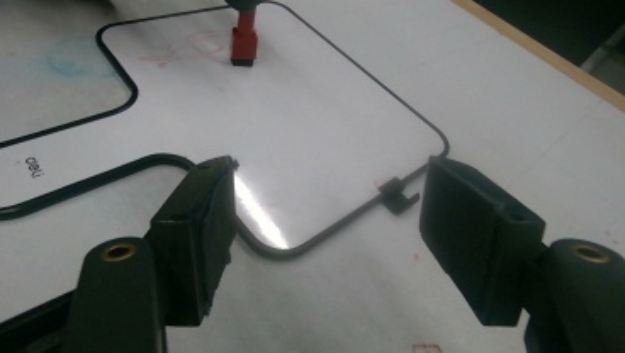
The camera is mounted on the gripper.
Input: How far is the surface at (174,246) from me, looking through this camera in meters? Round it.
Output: It's roughly 0.07 m from the lens.
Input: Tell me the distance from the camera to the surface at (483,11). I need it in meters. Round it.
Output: Depth: 0.49 m.
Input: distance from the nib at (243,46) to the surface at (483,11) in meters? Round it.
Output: About 0.40 m.
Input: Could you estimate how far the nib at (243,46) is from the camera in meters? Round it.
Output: The camera is 0.24 m from the nib at (243,46).
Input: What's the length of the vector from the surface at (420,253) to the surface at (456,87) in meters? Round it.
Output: Just about 0.18 m.
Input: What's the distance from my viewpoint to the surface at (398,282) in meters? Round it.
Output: Depth: 0.18 m.
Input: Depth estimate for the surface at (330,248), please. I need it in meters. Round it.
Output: That's 0.18 m.
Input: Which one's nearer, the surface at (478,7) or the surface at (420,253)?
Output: The surface at (420,253), I think.
